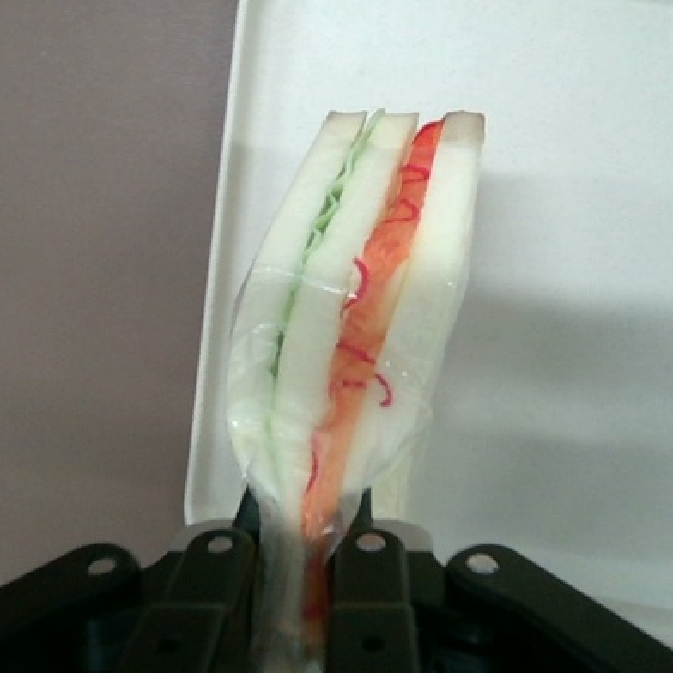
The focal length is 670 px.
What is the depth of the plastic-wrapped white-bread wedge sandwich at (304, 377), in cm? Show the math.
Real size ≈ 4.3 cm
Endpoints: (230, 358), (429, 411)
Apparent size = √((429 − 230)² + (411 − 358)²) = 206 px
Distance from the camera = focal length × real size ÷ apparent size = 670 × 4.3 ÷ 206 = 14.0 cm
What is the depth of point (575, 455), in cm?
27.1
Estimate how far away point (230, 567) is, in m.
0.110
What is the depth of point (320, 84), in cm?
25.9
